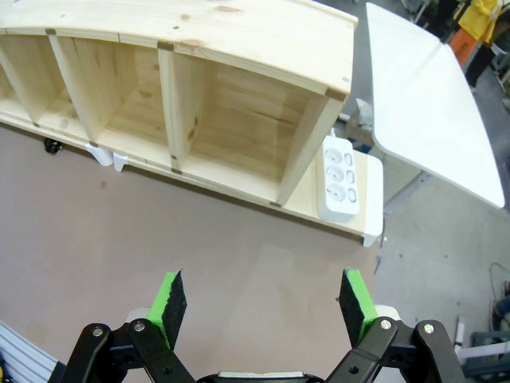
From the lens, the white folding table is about 86.5 cm away.
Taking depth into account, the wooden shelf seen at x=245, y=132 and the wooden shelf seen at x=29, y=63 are 47.8 cm apart.
